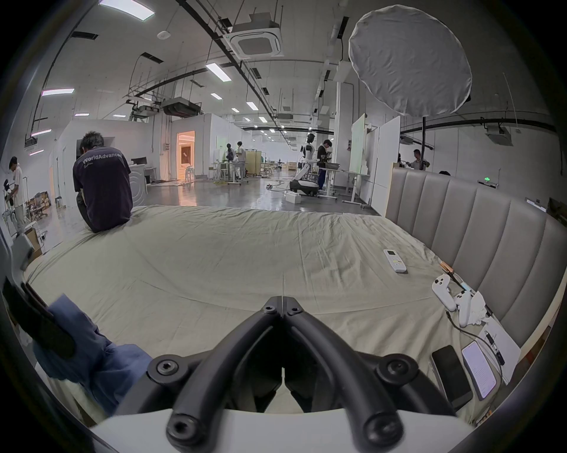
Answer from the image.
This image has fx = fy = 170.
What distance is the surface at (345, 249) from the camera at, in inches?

around 23.3 inches

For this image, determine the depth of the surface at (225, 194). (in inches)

around 158.0 inches

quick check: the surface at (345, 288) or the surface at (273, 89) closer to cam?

the surface at (345, 288)

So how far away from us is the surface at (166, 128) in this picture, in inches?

around 213.6 inches

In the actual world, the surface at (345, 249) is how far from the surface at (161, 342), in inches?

around 24.0 inches

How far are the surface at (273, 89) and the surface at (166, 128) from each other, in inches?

around 200.0 inches

